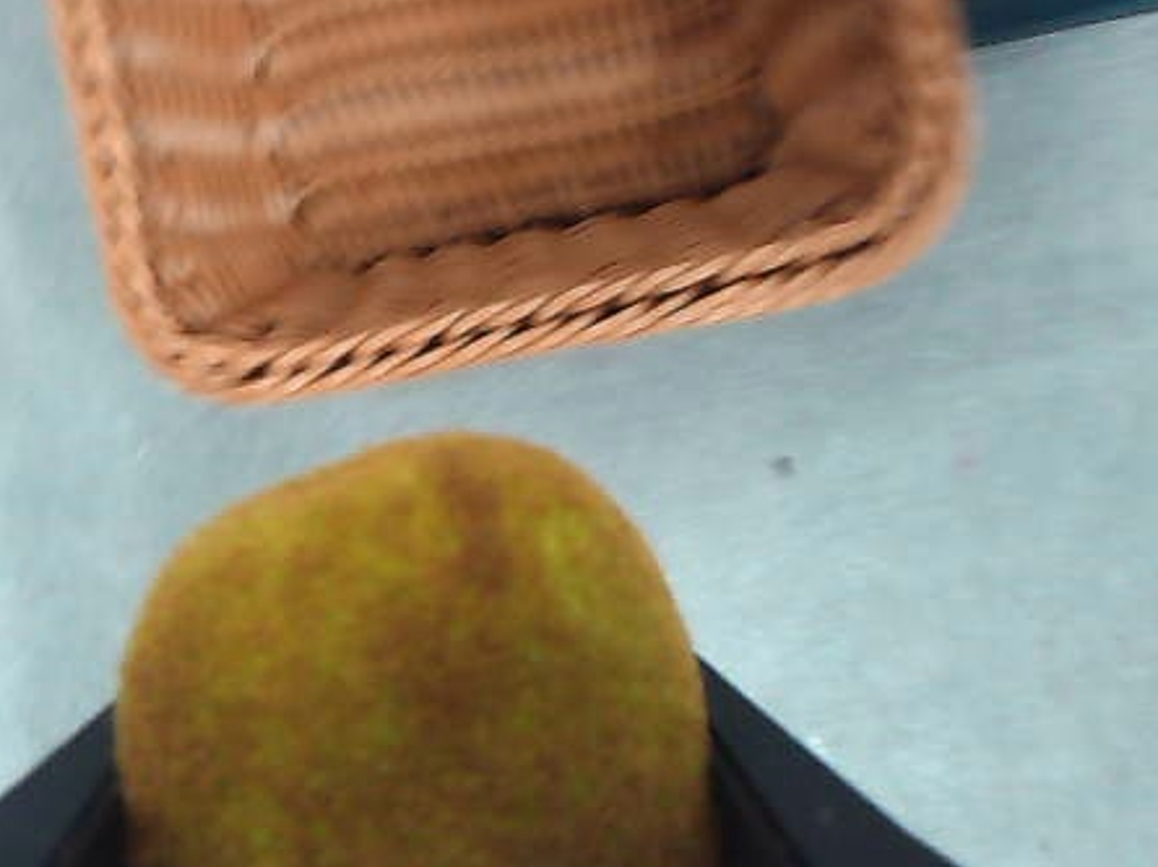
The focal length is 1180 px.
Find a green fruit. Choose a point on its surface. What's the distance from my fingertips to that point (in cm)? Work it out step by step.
Where the fingertips would meet: at (437, 696), depth: about 12.3 cm
Green fruit: at (417, 725), depth: about 8.6 cm
Forward = object depth - fingertip depth = 8.6 - 12.3 = -3.7 cm
Right of the fingertips: about -0.2 cm
Down from the fingertips: about -0.7 cm
Total distance = sqrt(forward^2 + right^2 + down^2) = sqrt((-3.7)^2 + (-0.2)^2 + (-0.7)^2) = 3.8 cm
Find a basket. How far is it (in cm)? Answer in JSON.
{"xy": [456, 74], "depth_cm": 32.1}
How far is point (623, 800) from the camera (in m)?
0.086
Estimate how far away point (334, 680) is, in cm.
8.7
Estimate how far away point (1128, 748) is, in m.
0.295
